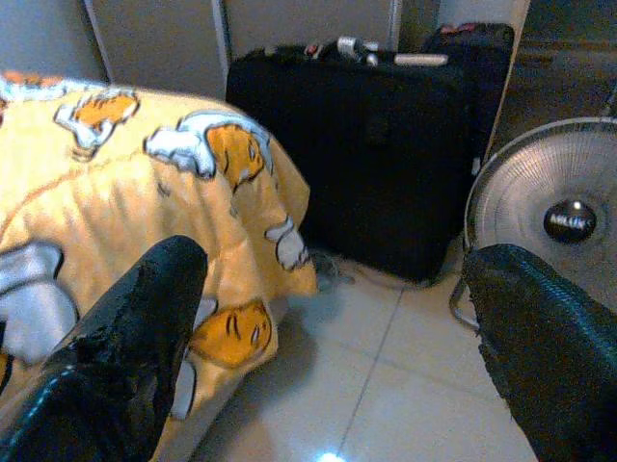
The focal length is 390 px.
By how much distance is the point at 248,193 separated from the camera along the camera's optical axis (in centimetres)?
68.2

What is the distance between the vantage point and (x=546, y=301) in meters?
0.07

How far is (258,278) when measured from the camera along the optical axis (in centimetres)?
66.4

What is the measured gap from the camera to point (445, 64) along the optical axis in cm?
94.1

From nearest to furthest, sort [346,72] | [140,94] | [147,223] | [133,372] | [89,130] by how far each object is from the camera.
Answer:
[133,372] < [147,223] < [89,130] < [140,94] < [346,72]

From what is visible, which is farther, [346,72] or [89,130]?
[346,72]

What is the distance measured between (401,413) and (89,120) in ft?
2.77

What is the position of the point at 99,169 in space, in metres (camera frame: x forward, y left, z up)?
(0.518, 0.274, 0.078)

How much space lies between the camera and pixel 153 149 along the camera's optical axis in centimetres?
56.6

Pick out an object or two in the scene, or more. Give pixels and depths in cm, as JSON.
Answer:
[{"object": "shiny tile floor", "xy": [386, 385], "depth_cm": 92.1}]

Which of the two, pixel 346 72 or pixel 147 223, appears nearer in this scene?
pixel 147 223

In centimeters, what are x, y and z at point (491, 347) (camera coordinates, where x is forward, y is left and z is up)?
(8.9, -4.2, -2.7)

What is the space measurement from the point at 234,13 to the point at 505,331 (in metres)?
1.53

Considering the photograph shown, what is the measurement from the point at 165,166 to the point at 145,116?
0.15 metres

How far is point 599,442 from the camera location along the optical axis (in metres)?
0.06

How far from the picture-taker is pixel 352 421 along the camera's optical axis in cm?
85.4

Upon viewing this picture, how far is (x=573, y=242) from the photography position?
33.22 inches

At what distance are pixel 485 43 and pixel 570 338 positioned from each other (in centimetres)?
111.4
